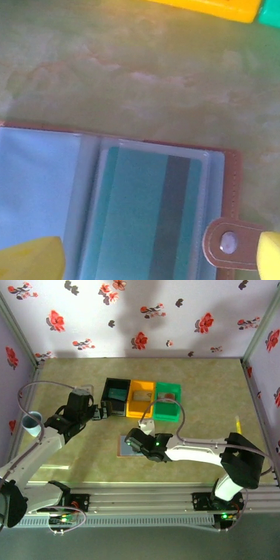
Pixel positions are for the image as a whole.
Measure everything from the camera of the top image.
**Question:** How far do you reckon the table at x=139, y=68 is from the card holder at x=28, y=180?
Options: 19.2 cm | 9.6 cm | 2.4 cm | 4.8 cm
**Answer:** 9.6 cm

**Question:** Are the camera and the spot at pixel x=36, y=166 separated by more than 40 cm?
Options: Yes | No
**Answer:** No

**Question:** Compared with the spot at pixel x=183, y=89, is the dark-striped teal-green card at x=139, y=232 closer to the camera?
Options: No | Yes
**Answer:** Yes

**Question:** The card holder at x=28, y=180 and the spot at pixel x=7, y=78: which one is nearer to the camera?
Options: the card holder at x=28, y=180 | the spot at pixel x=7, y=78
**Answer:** the card holder at x=28, y=180

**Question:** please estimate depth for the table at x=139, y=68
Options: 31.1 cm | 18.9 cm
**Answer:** 18.9 cm

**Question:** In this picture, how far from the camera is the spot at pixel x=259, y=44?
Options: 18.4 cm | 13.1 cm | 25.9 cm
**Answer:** 18.4 cm

